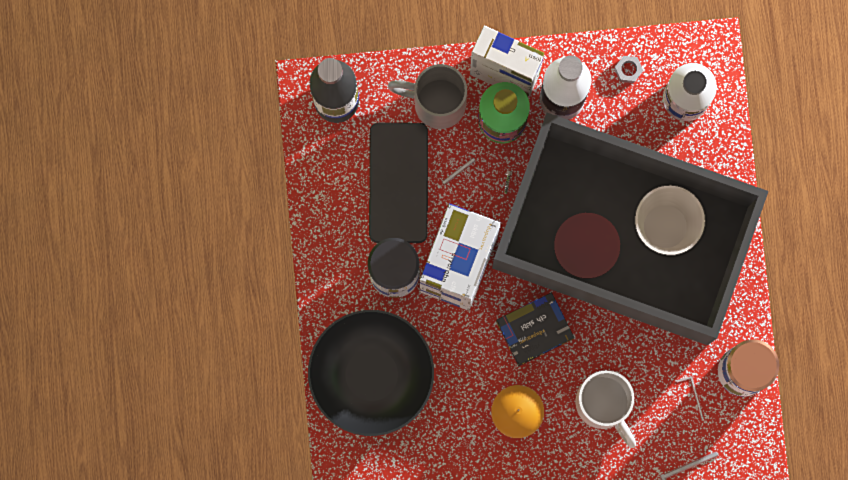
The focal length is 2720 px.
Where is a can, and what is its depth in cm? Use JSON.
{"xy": [748, 367], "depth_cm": 343.0}
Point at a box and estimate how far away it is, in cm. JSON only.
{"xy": [535, 329], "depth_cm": 352.9}
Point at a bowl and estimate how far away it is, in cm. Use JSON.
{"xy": [371, 372], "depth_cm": 354.9}
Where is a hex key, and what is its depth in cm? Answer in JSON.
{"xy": [688, 466], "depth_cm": 353.2}
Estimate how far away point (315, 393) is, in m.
3.509
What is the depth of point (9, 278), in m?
4.476
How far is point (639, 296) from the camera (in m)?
3.560
